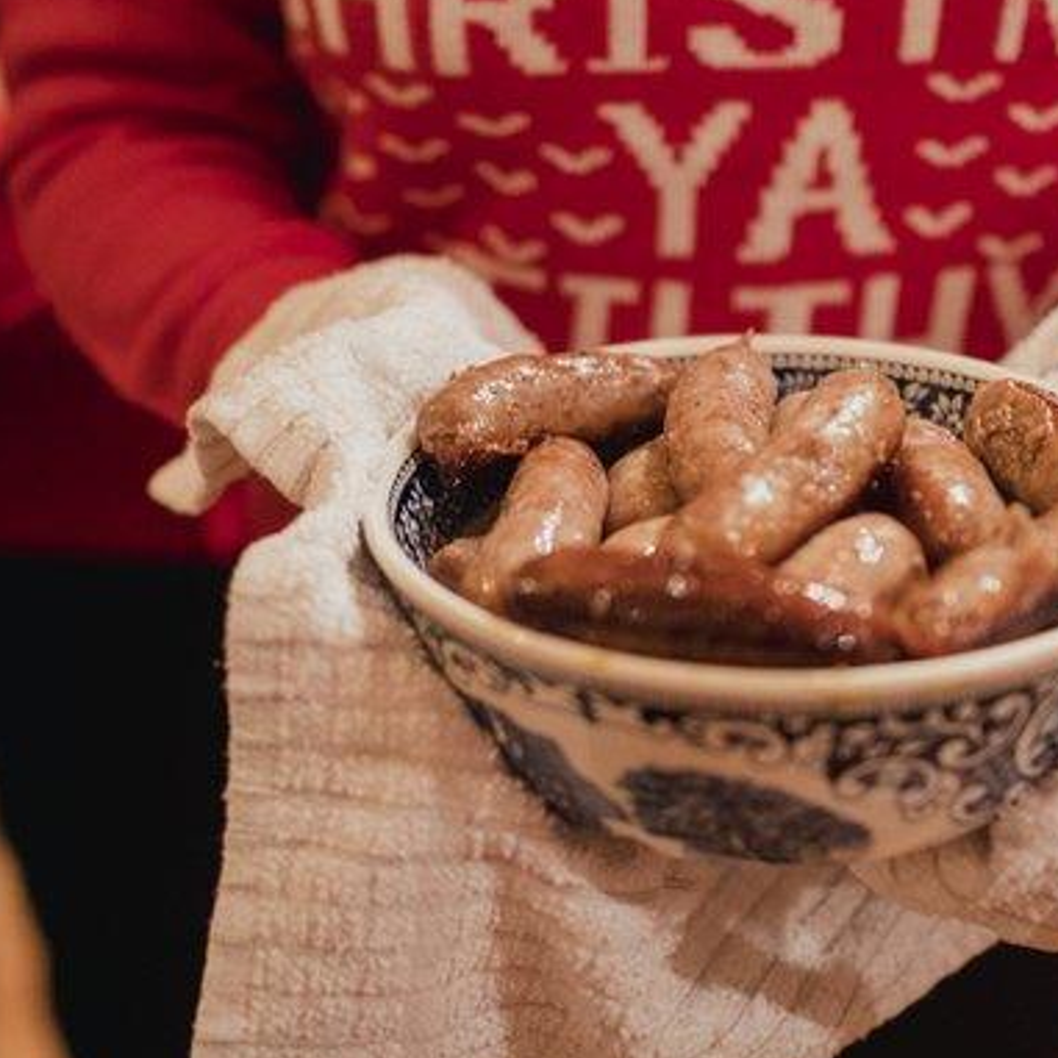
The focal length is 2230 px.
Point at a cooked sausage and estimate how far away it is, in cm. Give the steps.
Pixel: (698, 609)
Opposite edges: (509, 587), (889, 634)
Size in pixels = √((889 − 509)² + (634 − 587)²) = 383 px
Real size ≈ 9.1 cm
Distance from the camera = focal length × real size ÷ size in pixels = 2230 × 9.1 ÷ 383 = 53.0 cm
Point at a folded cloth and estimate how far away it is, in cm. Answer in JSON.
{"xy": [712, 951], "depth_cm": 65.7}
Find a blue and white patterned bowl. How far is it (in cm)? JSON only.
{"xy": [762, 715], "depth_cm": 52.7}
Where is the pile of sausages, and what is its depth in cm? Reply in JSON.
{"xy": [787, 509], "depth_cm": 56.6}
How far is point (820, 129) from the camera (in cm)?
73.6
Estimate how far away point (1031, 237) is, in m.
0.775
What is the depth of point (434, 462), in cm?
62.8
